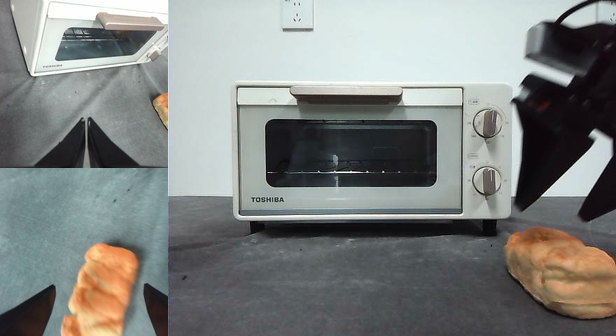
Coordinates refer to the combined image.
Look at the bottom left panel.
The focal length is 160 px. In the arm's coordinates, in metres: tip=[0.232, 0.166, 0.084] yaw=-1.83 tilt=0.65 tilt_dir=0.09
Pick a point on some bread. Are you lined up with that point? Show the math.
Bread: at (102, 288)
Where the gripper would land if lowered vertically: (107, 289)
Error right in the image ~ -0.005 m
Error up in the image ~ 0.001 m
Image right, in the arm's axes = (cos(yaw), sin(yaw)) = (cos(-1.83), sin(-1.83)) = (-0.256, -0.967)
Image up, in the arm's axes = (-sin(yaw), cos(yaw)) = (0.967, -0.256)
Move = error right * image right + error up * image up = -0.005 * (-0.256, -0.967) + 0.001 * (0.967, -0.256) = (0.002, 0.005) m
Target = tip + move = (0.232, 0.166) + (0.002, 0.005) = (0.234, 0.171) m
Length of the move = sqrt(0.002**2 + 0.005**2) = 0.005 m
Lined up (within 0.02 m)? 0.005 < 0.02, so yes
